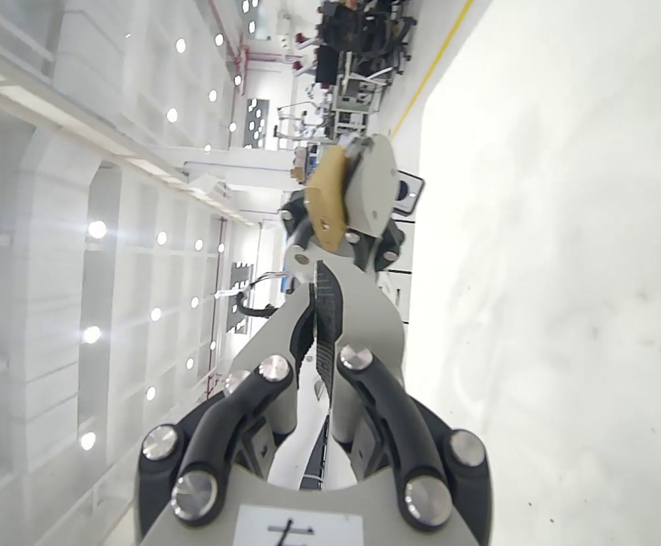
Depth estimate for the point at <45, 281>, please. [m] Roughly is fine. 2.9 meters
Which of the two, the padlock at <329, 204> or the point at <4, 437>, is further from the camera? the point at <4, 437>
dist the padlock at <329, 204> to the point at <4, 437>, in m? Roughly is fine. 4.4 meters
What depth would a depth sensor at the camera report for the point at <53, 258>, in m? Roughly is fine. 3.0 meters
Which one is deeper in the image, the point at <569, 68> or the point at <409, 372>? the point at <409, 372>
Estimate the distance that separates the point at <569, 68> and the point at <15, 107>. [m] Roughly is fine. 3.7 meters
